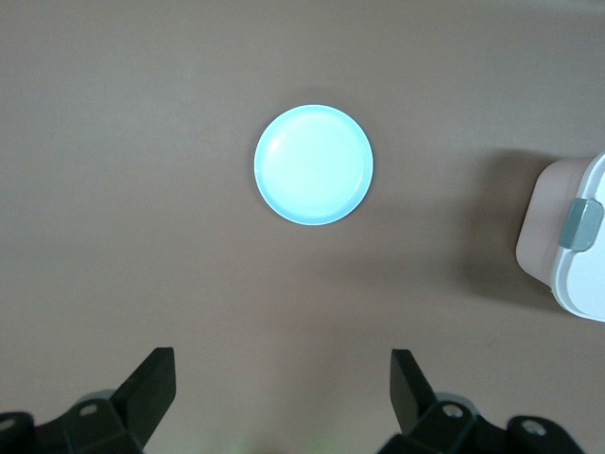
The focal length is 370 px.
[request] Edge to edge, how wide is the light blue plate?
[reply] Roughly 0.186 metres
